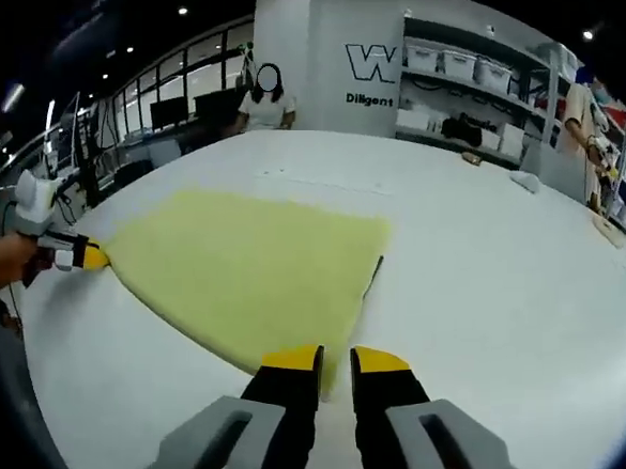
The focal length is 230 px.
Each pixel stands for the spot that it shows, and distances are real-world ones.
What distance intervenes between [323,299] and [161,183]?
53.3 centimetres

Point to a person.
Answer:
(268, 102)

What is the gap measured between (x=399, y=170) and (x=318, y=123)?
90.00 inches

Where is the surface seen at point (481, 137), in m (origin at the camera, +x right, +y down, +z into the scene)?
(1.377, -0.841, 1.370)

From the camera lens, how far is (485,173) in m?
0.542

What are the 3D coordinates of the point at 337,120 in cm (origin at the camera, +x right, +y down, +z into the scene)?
(26.5, -131.7, 234.7)

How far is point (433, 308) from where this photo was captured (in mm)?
169

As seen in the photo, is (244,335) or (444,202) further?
(444,202)

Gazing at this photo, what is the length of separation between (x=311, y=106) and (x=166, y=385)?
106.38 inches

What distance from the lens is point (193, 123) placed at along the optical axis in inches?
87.17

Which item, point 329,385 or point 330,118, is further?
point 330,118

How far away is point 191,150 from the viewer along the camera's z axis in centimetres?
188.7

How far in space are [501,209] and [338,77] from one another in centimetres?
242.9

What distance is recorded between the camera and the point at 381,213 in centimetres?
30.8

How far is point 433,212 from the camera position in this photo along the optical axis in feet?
1.028

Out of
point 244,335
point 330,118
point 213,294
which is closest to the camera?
point 244,335

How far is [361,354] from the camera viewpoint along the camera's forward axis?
0.094 m

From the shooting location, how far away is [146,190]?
0.444 m
